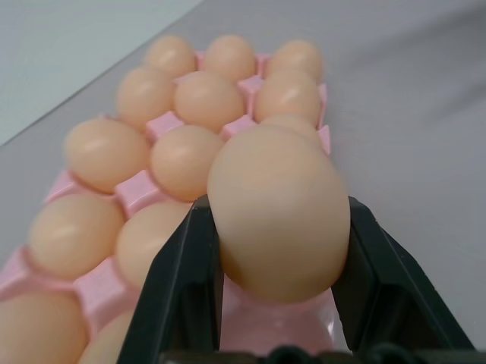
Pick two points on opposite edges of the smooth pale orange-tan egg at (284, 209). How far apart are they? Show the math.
Actual span ≈ 3.3 cm
Endpoints: (216, 223), (347, 197)
Span in the image = sqrt((347 - 216)^2 + (223 - 197)^2) = 134 px
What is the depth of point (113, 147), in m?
0.145
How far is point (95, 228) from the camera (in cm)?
12.0
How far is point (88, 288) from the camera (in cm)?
11.4
